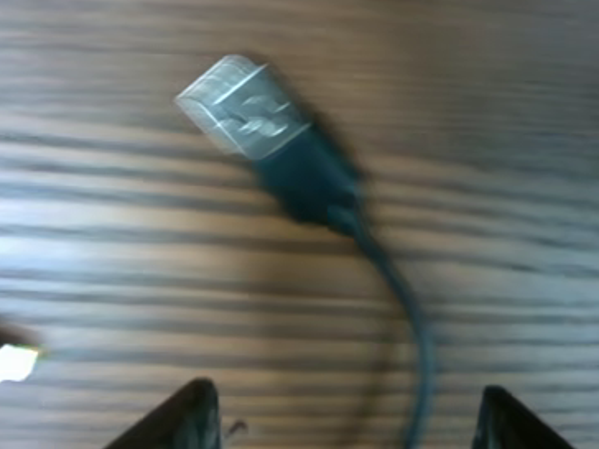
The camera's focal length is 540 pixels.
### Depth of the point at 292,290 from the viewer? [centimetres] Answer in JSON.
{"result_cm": 11.2}

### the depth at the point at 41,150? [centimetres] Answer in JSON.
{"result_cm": 9.5}

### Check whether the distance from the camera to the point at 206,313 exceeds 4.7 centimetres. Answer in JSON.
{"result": true}

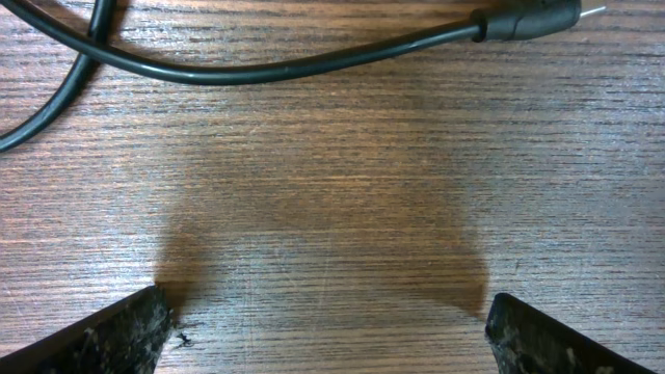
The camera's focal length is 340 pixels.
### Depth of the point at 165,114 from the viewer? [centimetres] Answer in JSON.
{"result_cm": 7.9}

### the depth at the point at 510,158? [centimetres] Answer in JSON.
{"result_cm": 8.5}

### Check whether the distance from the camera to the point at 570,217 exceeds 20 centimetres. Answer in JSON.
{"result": false}

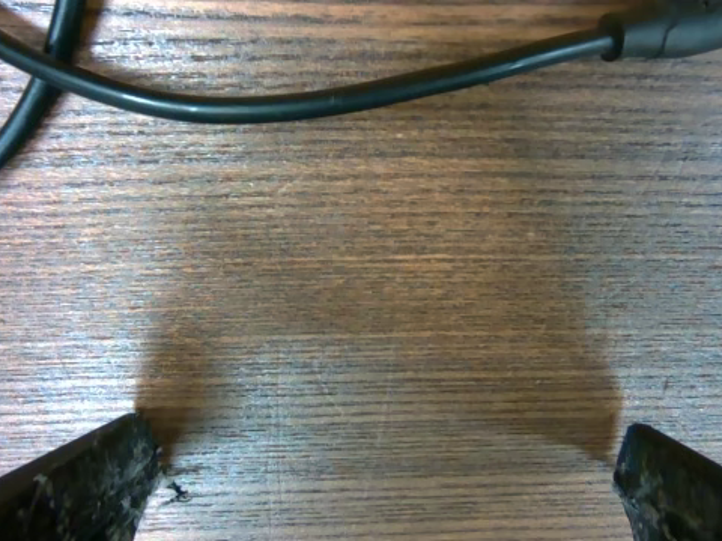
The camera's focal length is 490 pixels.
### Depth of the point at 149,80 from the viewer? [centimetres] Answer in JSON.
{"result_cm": 7.7}

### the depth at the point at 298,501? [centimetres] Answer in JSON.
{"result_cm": 10.6}

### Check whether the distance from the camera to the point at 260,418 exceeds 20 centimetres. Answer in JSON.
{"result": false}

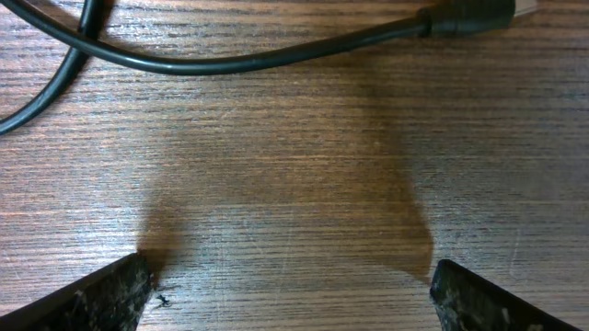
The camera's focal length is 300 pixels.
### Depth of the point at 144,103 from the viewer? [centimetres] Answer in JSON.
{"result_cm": 7.9}

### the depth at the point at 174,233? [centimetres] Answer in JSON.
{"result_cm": 9.4}

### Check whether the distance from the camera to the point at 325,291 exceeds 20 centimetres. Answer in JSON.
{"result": false}

